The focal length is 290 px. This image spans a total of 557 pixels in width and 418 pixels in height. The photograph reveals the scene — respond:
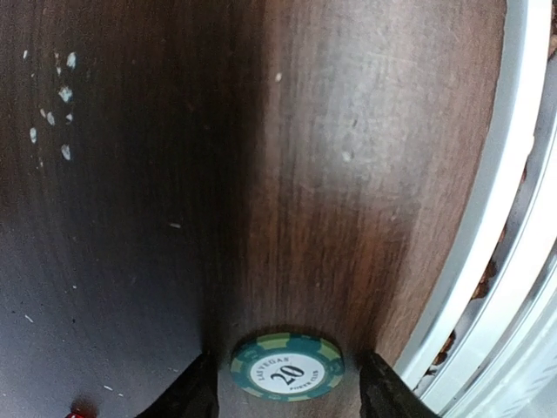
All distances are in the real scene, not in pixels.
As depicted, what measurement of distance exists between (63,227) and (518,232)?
13.7cm

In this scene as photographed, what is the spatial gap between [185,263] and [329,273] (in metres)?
0.038

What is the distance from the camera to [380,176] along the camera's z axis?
0.064 metres

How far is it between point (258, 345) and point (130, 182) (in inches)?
2.37

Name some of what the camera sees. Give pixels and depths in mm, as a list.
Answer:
- metal rail (487, 226): 69 mm
- table (365, 157): 62 mm
- green chip (286, 373): 88 mm

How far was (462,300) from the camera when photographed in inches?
3.19

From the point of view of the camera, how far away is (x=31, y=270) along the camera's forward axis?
0.077 m

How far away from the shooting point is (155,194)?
2.56 inches

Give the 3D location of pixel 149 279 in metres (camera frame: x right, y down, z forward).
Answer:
(-0.039, 0.018, 0.077)

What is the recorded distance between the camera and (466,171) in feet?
0.206

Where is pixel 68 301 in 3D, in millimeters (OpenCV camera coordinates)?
(-78, 30, 82)

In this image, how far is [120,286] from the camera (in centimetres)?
7.8

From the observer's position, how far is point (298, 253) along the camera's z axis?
2.86 inches

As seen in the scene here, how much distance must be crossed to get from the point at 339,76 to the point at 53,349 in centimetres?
15.6

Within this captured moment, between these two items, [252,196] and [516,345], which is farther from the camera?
[516,345]

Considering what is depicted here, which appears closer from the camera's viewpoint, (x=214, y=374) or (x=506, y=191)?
(x=506, y=191)

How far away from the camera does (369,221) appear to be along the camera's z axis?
69 mm

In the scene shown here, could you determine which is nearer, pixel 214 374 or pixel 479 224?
pixel 479 224
